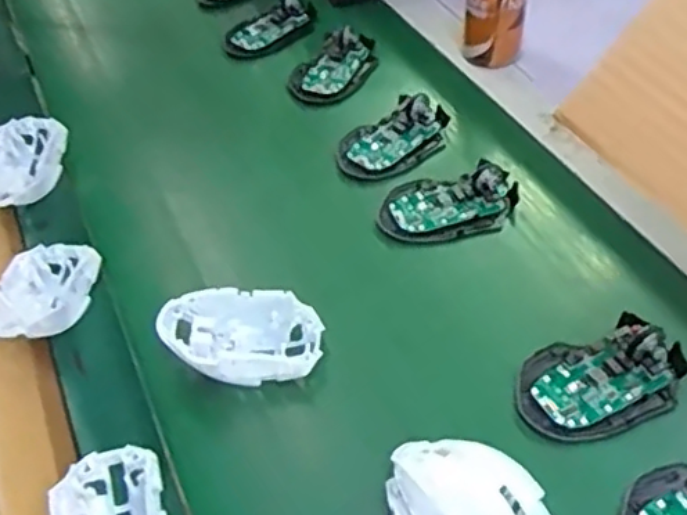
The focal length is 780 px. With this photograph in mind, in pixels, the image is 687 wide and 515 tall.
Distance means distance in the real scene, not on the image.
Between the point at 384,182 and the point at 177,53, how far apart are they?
35.0cm

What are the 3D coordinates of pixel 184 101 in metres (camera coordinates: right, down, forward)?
(-0.170, -0.167, 0.831)

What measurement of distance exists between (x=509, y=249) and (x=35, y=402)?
381mm

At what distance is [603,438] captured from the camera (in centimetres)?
50.4

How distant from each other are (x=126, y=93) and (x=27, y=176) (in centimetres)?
21.8

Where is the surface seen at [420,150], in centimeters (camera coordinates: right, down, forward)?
(6.8, -9.6, 70.5)

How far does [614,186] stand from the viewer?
67.2cm

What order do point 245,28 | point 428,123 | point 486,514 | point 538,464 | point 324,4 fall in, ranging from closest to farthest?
1. point 486,514
2. point 538,464
3. point 428,123
4. point 245,28
5. point 324,4

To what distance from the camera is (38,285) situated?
2.003 ft

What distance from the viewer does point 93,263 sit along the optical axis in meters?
0.611

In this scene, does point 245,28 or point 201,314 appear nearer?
point 201,314

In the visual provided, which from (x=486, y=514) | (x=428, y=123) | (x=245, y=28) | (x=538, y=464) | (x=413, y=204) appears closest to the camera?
(x=486, y=514)

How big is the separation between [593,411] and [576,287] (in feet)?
0.381

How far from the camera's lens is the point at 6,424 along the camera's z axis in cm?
53.2

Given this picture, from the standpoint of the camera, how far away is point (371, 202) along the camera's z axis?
2.187 ft

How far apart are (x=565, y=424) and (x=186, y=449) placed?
26.1cm

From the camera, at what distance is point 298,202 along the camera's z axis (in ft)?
2.236

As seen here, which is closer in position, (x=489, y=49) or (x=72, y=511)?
(x=72, y=511)

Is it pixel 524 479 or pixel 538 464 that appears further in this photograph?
pixel 538 464

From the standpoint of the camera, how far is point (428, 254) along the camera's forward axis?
63.2 centimetres

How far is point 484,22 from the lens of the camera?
2.499ft

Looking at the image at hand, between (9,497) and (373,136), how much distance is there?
1.395 ft

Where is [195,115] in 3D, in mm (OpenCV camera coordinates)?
(-154, -148, 806)
